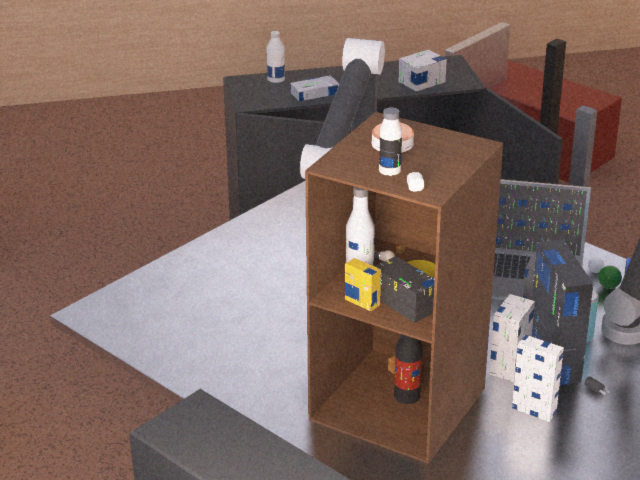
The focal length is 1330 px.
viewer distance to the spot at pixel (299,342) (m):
3.22
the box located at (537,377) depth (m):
2.92
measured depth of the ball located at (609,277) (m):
3.37
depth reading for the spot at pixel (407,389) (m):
2.98
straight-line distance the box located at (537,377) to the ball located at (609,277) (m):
0.56
